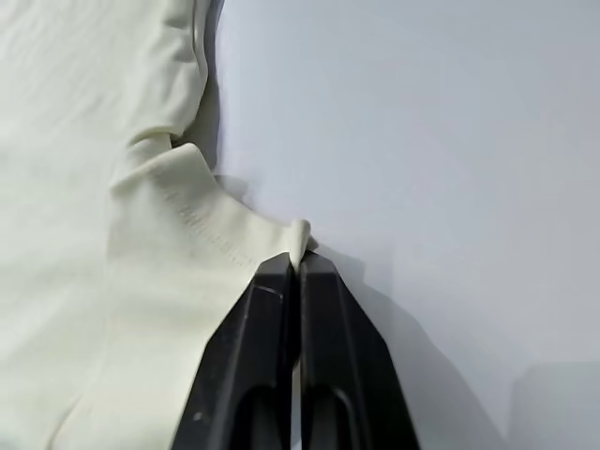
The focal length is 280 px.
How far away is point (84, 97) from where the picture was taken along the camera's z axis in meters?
0.162

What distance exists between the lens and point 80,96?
0.536 ft

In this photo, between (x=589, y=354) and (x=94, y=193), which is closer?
(x=589, y=354)

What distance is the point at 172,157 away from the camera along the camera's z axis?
11.7cm

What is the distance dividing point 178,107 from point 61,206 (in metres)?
0.075

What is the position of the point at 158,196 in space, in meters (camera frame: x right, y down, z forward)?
(-0.057, -0.018, 0.115)

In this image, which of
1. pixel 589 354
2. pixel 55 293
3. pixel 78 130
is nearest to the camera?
pixel 589 354

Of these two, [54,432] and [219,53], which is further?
[219,53]

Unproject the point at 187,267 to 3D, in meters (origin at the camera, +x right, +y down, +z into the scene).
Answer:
(-0.043, 0.010, 0.108)

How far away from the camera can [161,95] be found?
0.137 metres

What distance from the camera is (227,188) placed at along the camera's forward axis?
0.405ft

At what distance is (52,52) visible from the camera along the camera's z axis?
0.631ft

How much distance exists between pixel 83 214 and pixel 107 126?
5.0 cm

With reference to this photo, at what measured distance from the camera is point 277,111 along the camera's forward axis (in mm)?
135

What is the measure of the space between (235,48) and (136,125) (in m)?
0.068

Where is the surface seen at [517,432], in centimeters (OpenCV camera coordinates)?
(6.2, 5.5, 8.0)

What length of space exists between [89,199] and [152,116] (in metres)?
0.049

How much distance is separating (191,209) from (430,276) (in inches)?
3.69

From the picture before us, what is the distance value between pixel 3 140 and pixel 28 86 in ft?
0.157

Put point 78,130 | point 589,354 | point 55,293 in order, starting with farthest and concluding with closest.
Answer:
point 78,130 → point 55,293 → point 589,354

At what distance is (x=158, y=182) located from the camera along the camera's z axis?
11.5 centimetres

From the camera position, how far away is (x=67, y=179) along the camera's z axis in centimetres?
14.4

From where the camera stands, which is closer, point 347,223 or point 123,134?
point 347,223
